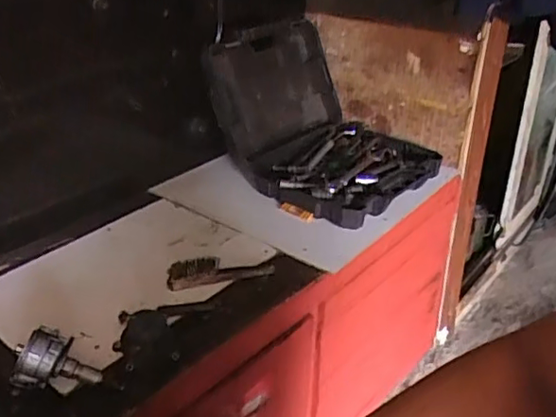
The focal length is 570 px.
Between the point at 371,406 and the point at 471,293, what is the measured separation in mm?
649

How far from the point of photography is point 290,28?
1535mm

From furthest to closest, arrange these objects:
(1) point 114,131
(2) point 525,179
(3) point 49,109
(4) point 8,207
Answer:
(2) point 525,179 > (1) point 114,131 > (3) point 49,109 > (4) point 8,207

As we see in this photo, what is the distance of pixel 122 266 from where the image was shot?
1172 millimetres

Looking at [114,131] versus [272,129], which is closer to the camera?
[114,131]

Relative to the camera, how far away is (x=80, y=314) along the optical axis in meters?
1.089

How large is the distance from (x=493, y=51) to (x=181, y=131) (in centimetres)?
83.8

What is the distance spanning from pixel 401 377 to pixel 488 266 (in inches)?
27.07

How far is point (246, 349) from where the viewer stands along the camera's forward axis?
101.5 centimetres

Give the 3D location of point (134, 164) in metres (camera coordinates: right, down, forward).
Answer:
(-0.384, -0.119, 1.503)

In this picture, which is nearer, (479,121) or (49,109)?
(49,109)

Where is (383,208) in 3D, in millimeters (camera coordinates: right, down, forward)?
(237, -1, 1306)

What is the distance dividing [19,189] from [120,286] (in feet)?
0.961

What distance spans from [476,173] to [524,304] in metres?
0.710

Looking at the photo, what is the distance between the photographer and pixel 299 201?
133.1 centimetres

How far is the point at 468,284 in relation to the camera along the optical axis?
2068mm

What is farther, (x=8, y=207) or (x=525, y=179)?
(x=525, y=179)

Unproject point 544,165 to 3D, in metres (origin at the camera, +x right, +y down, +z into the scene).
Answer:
(1.111, -0.180, 2.456)

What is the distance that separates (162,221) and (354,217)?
43.1cm

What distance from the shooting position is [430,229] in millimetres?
1532

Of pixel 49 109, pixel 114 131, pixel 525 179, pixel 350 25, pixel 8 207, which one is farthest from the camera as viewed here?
pixel 525 179

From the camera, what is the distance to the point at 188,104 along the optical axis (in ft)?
4.615

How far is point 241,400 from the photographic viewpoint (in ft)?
3.683
